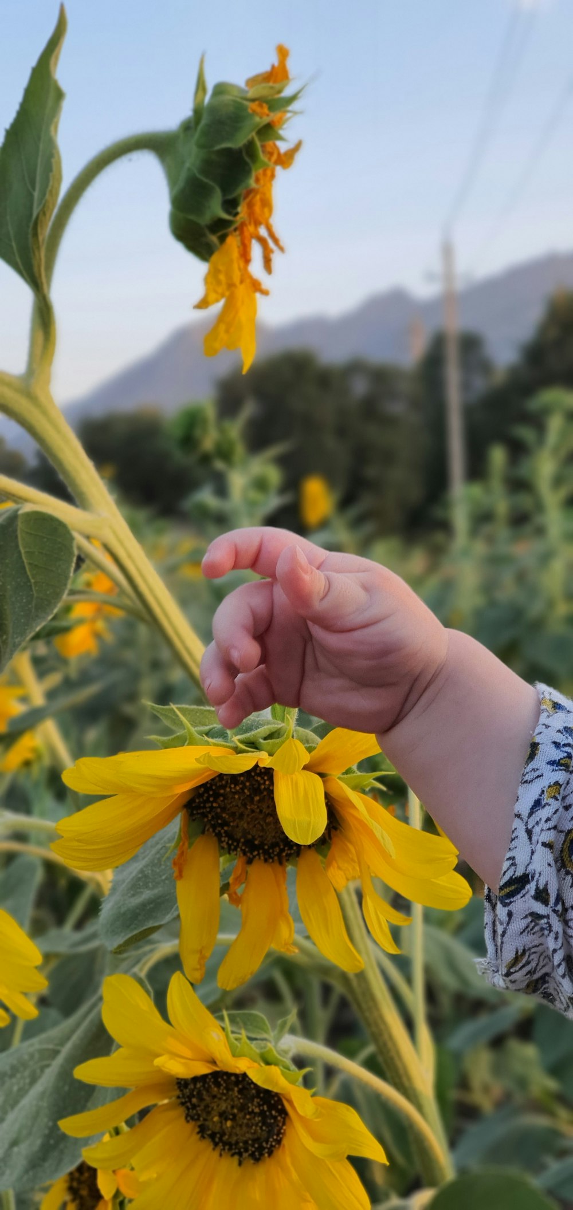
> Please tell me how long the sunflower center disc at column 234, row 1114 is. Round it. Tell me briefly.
It comes to about 0.04 m.
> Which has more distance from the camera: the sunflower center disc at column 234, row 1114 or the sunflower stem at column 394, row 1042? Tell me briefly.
I'd go with the sunflower stem.
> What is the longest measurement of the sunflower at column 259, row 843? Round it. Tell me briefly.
Roughly 0.14 m.
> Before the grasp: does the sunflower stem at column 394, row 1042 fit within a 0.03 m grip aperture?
Yes
